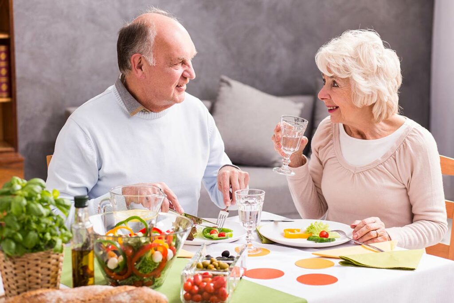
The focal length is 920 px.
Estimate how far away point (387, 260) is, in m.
2.245
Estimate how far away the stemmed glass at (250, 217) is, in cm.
232.0
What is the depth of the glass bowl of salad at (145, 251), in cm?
198.0
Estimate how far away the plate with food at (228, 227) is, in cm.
239.9
